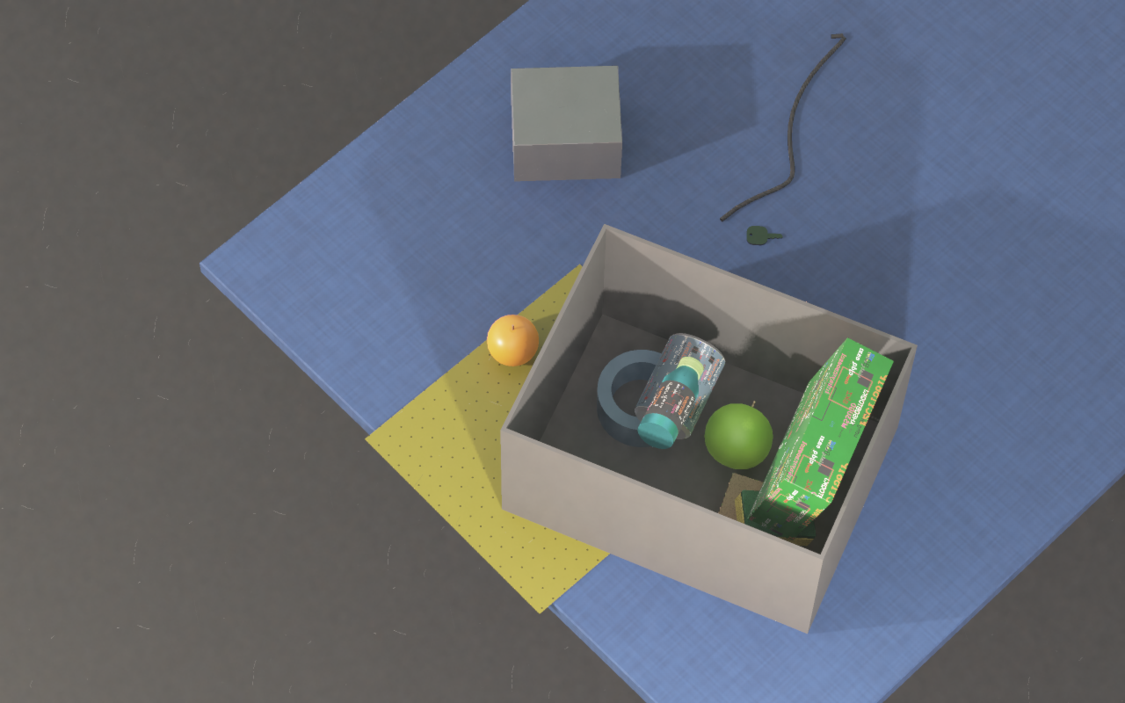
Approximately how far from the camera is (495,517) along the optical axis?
3.81 meters

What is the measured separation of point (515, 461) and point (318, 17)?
1480 millimetres

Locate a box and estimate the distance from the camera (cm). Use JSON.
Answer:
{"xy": [820, 439], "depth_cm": 357.6}

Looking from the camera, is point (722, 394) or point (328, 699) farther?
point (328, 699)

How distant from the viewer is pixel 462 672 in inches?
175.14

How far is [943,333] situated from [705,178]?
0.37 metres

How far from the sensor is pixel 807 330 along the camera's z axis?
3.74 m

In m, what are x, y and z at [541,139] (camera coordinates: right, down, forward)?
(-0.026, -0.267, 3.948)

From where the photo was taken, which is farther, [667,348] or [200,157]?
[200,157]

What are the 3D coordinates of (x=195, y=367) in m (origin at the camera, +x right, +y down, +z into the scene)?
(-0.546, 0.024, 4.668)

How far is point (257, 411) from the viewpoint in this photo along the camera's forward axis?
4.63 meters

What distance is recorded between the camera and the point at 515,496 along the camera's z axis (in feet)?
12.33

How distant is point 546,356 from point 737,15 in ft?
2.27

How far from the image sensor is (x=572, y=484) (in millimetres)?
3659

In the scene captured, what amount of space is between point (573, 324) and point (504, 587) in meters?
0.83

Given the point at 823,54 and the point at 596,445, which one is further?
the point at 823,54

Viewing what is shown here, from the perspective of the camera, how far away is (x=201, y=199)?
4.80 metres

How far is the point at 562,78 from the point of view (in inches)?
157.09
